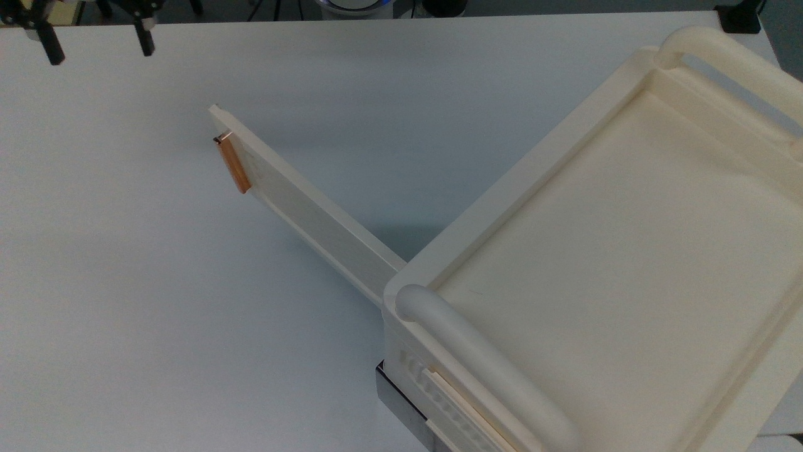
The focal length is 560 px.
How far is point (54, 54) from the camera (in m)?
0.562
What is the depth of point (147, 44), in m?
0.566
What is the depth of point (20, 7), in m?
0.547
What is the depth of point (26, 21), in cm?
53.8
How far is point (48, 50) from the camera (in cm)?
55.8
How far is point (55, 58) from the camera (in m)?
0.563
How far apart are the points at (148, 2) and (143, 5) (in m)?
0.010
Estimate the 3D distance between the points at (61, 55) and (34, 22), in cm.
4.0
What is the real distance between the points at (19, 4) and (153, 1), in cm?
13.3
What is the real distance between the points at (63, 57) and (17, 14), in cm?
5.3
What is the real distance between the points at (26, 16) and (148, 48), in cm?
11.1
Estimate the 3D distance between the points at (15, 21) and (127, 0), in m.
0.109
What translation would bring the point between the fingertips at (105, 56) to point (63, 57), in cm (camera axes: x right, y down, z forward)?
-4.3, 0.1, -0.3
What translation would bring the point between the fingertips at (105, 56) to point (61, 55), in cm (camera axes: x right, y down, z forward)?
-4.2, 0.1, -0.6
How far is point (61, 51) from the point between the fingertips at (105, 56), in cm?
4.4
